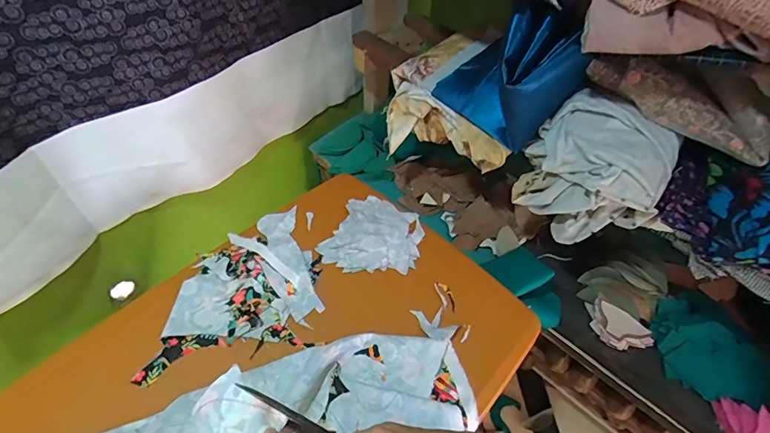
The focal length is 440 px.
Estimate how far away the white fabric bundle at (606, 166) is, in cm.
65.4
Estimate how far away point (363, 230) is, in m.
0.76
